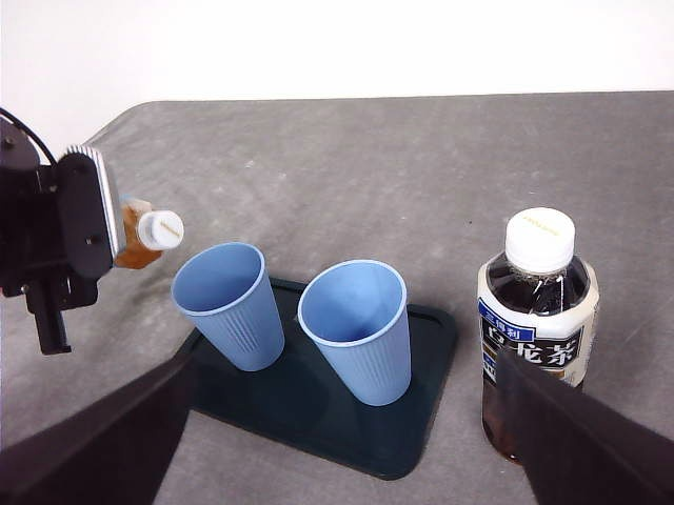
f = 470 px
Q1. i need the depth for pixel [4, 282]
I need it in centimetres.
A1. 28.6 centimetres.

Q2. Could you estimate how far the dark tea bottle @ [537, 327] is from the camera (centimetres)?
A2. 23.6 centimetres.

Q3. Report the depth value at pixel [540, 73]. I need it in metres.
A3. 0.671 metres.

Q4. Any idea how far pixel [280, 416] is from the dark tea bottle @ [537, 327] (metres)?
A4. 0.254 metres.

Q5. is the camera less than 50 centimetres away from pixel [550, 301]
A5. Yes.

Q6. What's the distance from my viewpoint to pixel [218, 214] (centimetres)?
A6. 65.1 centimetres.

